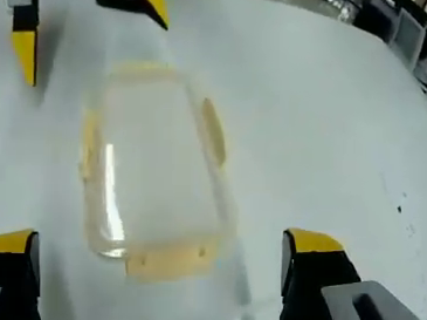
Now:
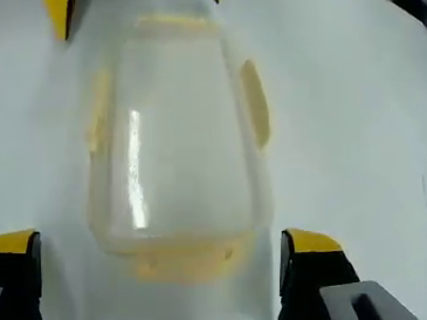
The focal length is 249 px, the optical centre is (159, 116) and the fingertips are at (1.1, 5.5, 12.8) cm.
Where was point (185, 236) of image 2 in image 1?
[165, 239]
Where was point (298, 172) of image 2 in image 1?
[256, 183]
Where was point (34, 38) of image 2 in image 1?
[6, 81]
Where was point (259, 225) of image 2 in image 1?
[226, 227]
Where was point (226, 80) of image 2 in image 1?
[190, 116]
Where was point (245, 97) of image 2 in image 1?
[205, 129]
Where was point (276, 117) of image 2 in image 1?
[232, 141]
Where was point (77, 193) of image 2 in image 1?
[67, 213]
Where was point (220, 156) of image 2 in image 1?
[187, 175]
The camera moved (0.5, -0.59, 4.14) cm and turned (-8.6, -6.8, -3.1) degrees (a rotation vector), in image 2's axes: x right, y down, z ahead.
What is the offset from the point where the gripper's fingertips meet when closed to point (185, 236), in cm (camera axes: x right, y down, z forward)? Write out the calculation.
Same point in image 1: (165, 239)
Lens distortion: noticeable, but triangulation still works here
Without the rotation = (165, 239) rotated by (8.6, 6.8, 3.1) degrees = (188, 197)
Disparity in y = 197 - 236 = -39 px
Pixels from centre = 197 - 116 = 81 px
Depth = (focal length × move down - pixels from centre × move ahead) / disparity = (249 × (-0.59) - 81 × 4.14) / (-39) = (-146.91 - 335.34) / (-39) = -482.25 / (-39) = 12.4 cm
Right of the camera ≈ 1.4 cm
Down from the camera ≈ 6.6 cm
From the fingertips = (right, down, depth) - fingertips = (1.4, 6.6, 12.4) - (1.1, 5.5, 12.8) = (0.3, 1.1, -0.4) cm
Between the fingers? maybe
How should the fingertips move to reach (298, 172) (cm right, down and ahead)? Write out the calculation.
Same point in image 1: (256, 183)
Lens distortion: noticeable, but triangulation still works here
Without the rotation = (256, 183) rotated by (8.6, 6.8, 3.1) degrees = (285, 153)
Disparity in y = 153 - 172 = -19 px
Pixels from centre = 153 - 116 = 37 px
Depth = (focal length × move down - pixels from centre × move ahead) / disparity = (249 × (-0.59) - 37 × 4.14) / (-19) = (-146.91 - 153.18) / (-19) = -300.09 / (-19) = 15.8 cm
Right of the camera ≈ 10.2 cm
Down from the camera ≈ 4.2 cm
From the fingertips = (right, down, depth) - fingertips = (10.2, 4.2, 15.8) - (1.1, 5.5, 12.8) = (9.1, -1.3, 3.0) cm
Between the fingers? no
